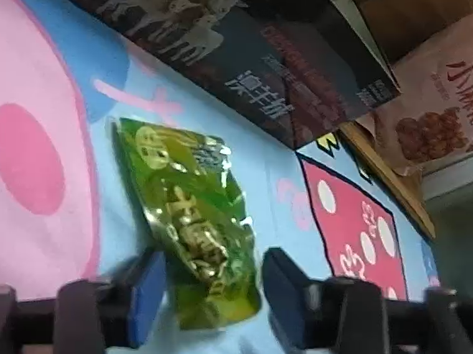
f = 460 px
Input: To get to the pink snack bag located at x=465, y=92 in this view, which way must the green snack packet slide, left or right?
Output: right
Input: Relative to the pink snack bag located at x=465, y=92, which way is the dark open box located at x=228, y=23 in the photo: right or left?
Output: left
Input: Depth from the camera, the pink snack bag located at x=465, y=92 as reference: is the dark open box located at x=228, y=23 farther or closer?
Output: closer
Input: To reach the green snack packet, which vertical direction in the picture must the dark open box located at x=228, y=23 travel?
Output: down
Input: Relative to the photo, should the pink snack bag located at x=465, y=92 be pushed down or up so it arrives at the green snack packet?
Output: down
